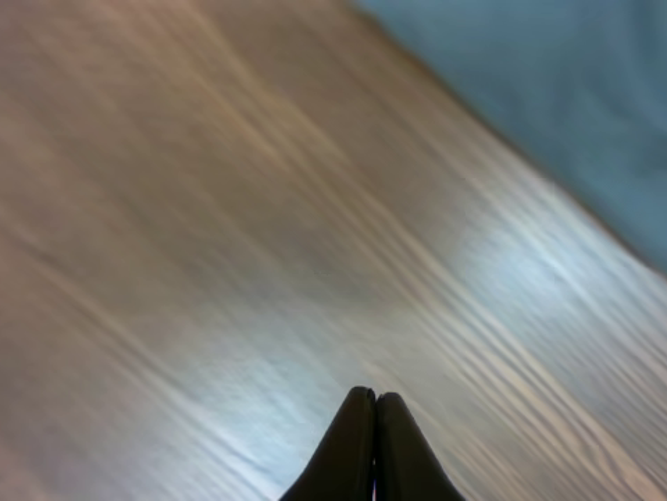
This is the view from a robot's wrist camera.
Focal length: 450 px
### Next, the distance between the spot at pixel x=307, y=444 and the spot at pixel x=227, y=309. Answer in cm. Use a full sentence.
The direct distance between the spot at pixel x=307, y=444 and the spot at pixel x=227, y=309 works out to 9.3 centimetres.

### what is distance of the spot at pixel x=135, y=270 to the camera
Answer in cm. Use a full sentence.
Measured from the camera, the spot at pixel x=135, y=270 is 27.7 centimetres away.

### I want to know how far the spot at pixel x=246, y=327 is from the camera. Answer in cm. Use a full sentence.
In camera coordinates, the spot at pixel x=246, y=327 has a depth of 26.8 centimetres.

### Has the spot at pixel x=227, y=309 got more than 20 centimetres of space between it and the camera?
Yes.

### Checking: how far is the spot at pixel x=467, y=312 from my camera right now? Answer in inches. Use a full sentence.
From where the picture was taken, the spot at pixel x=467, y=312 is about 9.5 inches away.

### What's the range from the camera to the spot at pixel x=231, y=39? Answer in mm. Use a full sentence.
The z-distance from the camera to the spot at pixel x=231, y=39 is 248 millimetres.

